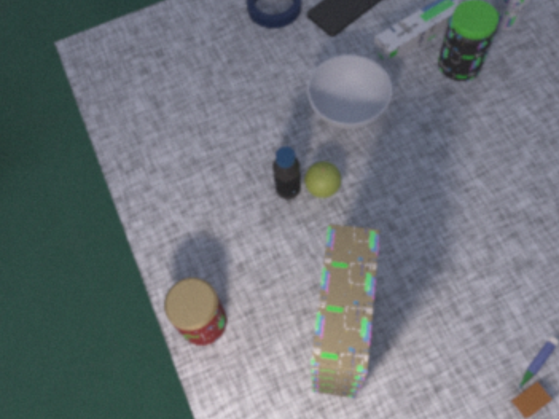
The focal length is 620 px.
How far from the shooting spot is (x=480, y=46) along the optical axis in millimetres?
1004

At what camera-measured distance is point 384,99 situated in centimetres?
105.2

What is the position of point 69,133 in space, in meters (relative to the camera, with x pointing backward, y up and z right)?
(-2.045, 0.251, -0.694)

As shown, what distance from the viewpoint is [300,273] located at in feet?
3.17

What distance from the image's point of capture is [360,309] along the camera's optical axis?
712mm

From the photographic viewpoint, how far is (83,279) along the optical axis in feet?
6.02

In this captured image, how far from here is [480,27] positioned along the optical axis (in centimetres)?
98.2

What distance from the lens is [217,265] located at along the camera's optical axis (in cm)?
98.0

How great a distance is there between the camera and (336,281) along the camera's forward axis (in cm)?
72.7
